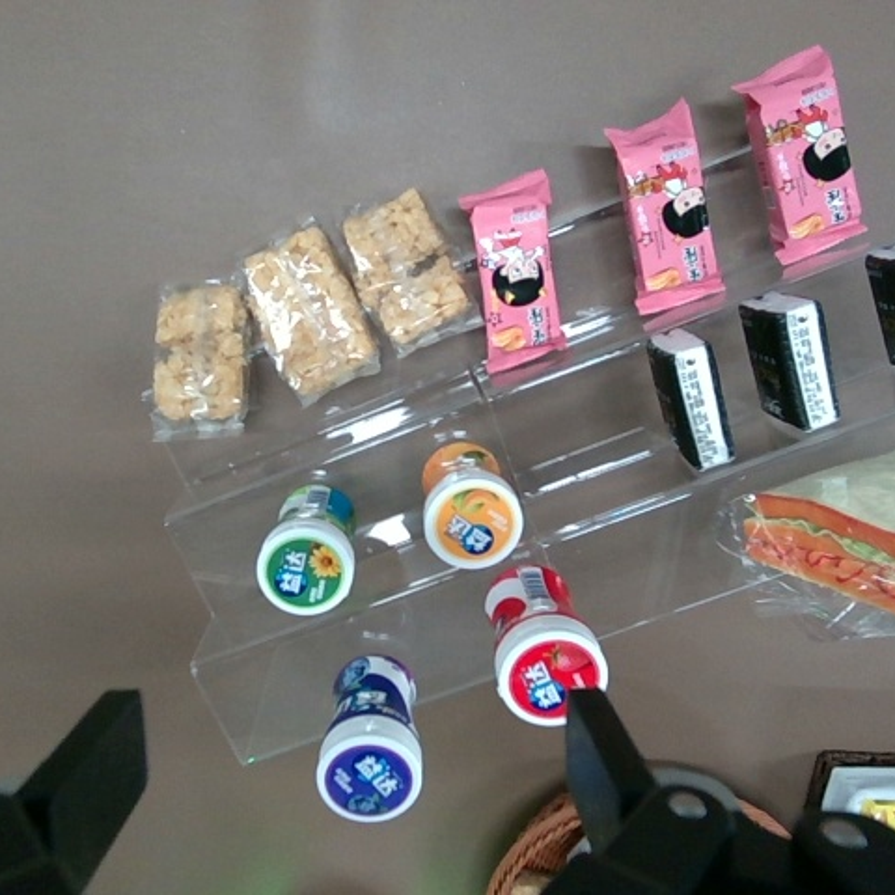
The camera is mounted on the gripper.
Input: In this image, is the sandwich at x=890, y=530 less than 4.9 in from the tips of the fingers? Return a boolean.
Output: false
